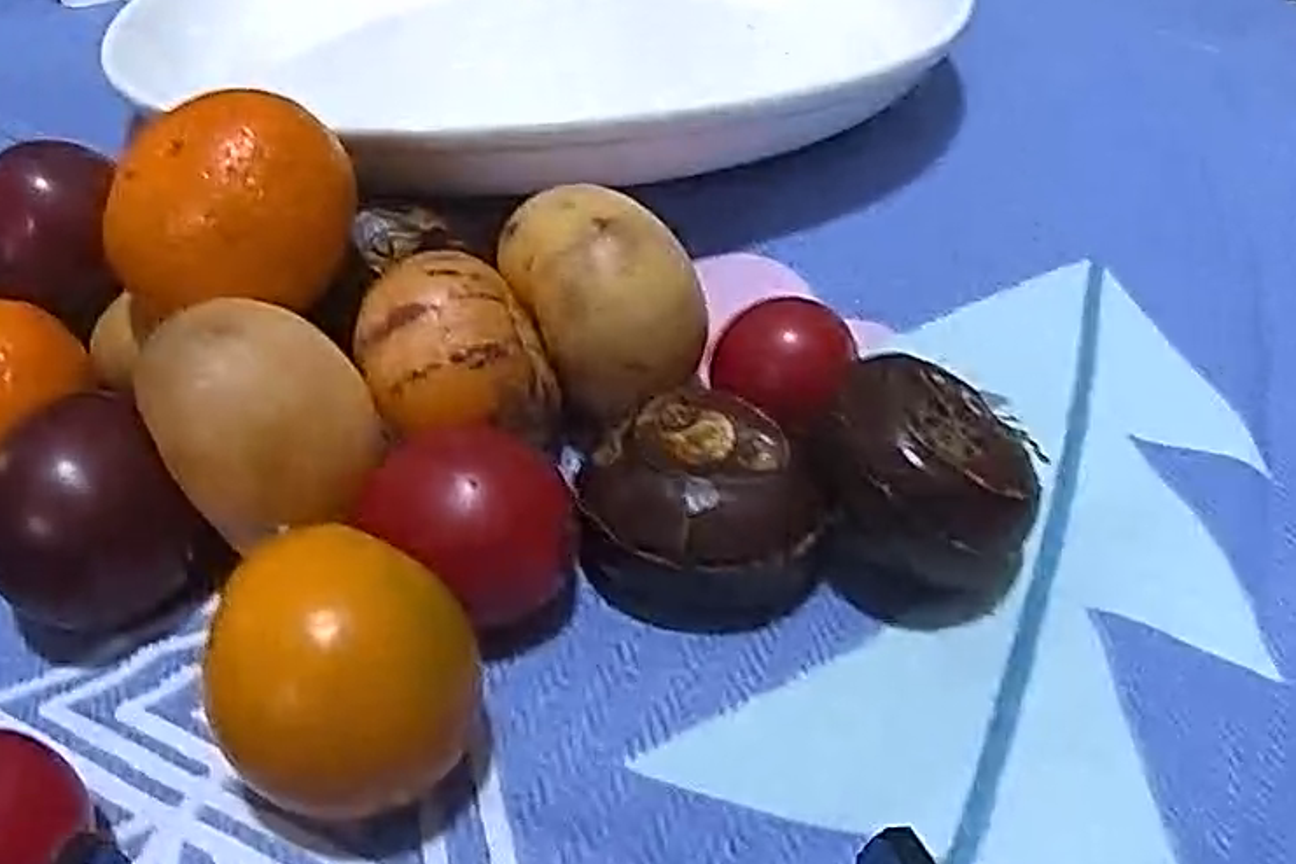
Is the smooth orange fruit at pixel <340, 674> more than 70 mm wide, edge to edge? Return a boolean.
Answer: False
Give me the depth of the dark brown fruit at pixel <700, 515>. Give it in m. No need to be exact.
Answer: Its depth is about 0.16 m.
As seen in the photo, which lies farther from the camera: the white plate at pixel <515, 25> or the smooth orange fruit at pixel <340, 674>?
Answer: Farther: the white plate
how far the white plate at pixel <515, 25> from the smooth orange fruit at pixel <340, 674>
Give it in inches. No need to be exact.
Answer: About 11 in, straight-line.
